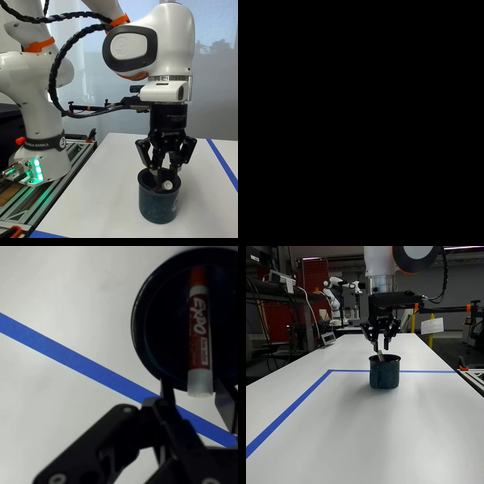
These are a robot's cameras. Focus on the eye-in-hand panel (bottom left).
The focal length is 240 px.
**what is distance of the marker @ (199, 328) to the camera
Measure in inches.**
The camera is separated from the marker @ (199, 328) by 6.7 inches.

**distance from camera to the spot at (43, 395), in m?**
The camera is separated from the spot at (43, 395) by 0.327 meters.

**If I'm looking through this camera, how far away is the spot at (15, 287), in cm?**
From the lens, the spot at (15, 287) is about 26.3 centimeters away.

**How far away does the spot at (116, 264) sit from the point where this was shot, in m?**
The distance between the lens and the spot at (116, 264) is 0.233 meters.

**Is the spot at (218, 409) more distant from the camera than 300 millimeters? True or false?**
False.

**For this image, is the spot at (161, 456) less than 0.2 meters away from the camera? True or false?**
True.

